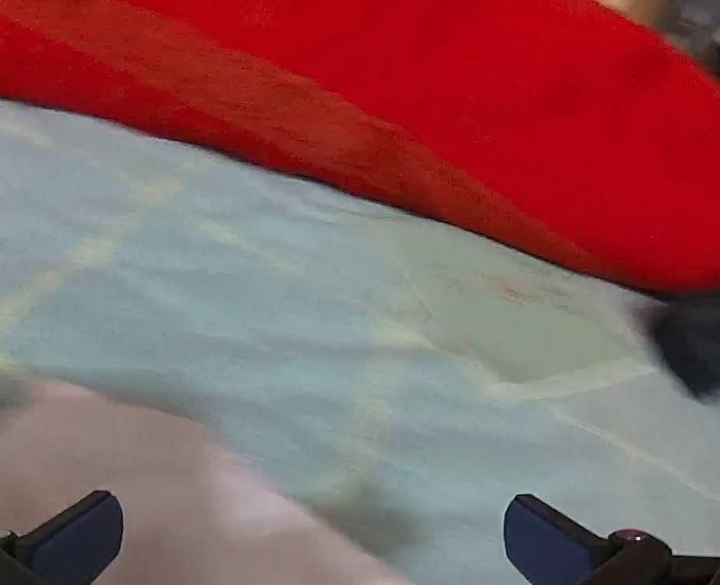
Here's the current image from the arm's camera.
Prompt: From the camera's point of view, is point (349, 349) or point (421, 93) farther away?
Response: Point (421, 93).

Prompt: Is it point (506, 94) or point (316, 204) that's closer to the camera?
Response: Point (316, 204).

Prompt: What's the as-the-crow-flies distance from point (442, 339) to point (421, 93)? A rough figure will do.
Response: 19 cm.

